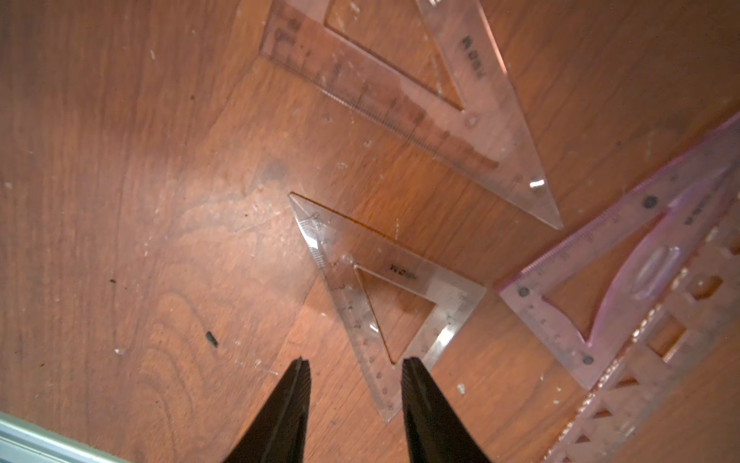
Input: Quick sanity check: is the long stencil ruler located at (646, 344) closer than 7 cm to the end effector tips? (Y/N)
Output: N
